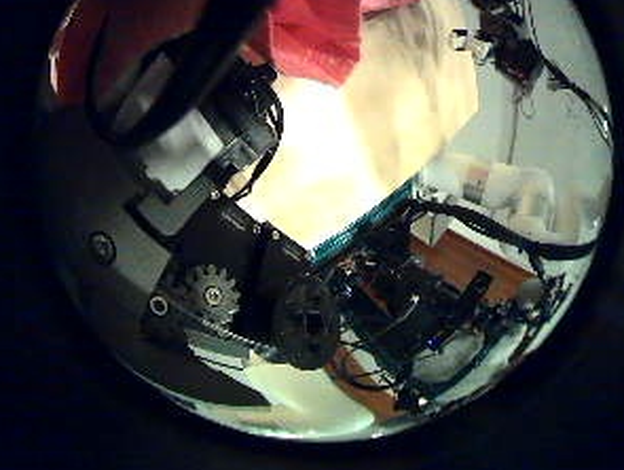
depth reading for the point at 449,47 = 9.4 cm
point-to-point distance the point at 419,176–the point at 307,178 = 30.3 cm
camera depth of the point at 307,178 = 17.0 cm
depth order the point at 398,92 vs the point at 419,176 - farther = The point at 419,176
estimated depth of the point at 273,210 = 18.0 cm
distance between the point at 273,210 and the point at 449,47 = 47.6 cm
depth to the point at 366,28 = 6.5 cm
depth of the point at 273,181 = 15.7 cm
